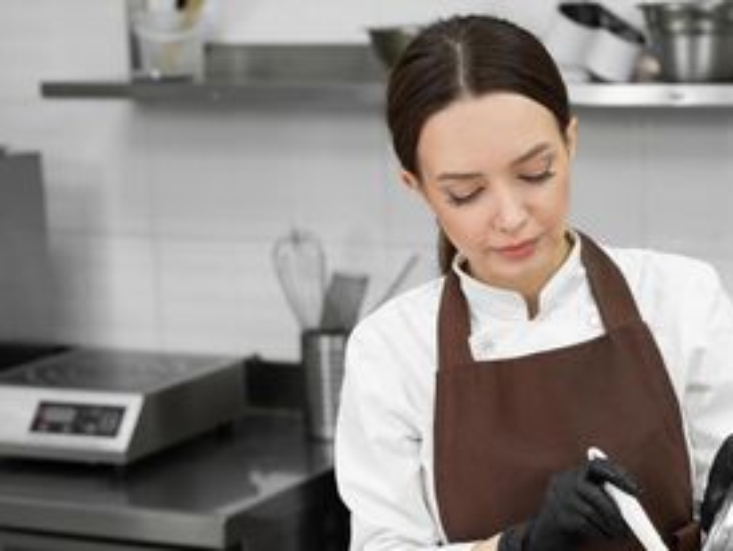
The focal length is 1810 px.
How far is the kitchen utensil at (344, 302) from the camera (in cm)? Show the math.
Edge pixels: (349, 272), (338, 331)
True span: about 11.9 cm
Span in the image = sqrt((349 - 338)^2 + (331 - 272)^2) = 60 px
Depth = focal length * true span / span in the image = 1810 * 11.9 / 60 = 359.0 cm
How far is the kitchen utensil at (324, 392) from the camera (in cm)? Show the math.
Edge pixels: (330, 329), (315, 439)
True span: about 21.7 cm
Span in the image = sqrt((330 - 315)^2 + (439 - 329)^2) = 111 px
Depth = focal length * true span / span in the image = 1810 * 21.7 / 111 = 353.8 cm
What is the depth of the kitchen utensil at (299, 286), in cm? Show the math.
Edge pixels: (288, 231), (320, 326)
True span: about 20.6 cm
Span in the image = sqrt((320 - 288)^2 + (326 - 231)^2) = 100 px
Depth = focal length * true span / span in the image = 1810 * 20.6 / 100 = 372.9 cm
